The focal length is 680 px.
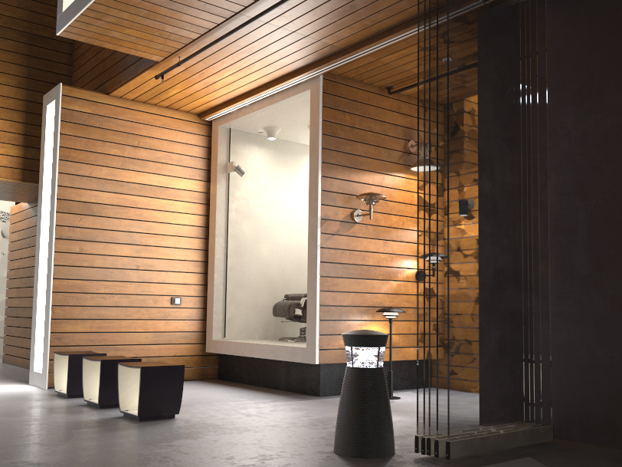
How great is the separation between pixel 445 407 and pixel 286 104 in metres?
4.18

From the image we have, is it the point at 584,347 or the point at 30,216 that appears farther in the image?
the point at 30,216

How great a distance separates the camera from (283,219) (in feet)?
27.4

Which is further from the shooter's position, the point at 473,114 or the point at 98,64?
the point at 98,64

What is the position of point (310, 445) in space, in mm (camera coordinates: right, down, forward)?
(-2, 1263, 4000)

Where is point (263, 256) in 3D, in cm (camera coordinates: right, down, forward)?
(-57, 28, 812)

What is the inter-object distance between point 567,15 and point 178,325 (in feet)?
16.5

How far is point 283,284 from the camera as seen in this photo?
8.27 m

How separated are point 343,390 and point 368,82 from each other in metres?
3.79

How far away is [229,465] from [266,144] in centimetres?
534

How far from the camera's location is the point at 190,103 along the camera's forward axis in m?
7.53

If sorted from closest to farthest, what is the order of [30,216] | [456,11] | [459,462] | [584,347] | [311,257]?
[459,462] → [456,11] → [584,347] → [311,257] → [30,216]

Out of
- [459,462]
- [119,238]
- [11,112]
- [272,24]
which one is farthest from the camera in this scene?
[11,112]

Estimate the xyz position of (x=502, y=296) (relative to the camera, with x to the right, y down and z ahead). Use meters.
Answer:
(1.11, 0.37, 3.94)

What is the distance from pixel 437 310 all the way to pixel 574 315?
3.88 ft

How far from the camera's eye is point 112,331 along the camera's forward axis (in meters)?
7.08

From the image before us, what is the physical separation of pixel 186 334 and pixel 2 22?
4125mm

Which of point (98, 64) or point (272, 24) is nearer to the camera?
point (272, 24)

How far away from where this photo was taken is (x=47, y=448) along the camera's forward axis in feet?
12.5

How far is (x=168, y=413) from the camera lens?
4903mm

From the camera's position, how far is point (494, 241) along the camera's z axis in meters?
3.94

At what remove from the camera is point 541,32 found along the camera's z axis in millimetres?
4406

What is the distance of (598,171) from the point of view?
4.30 metres
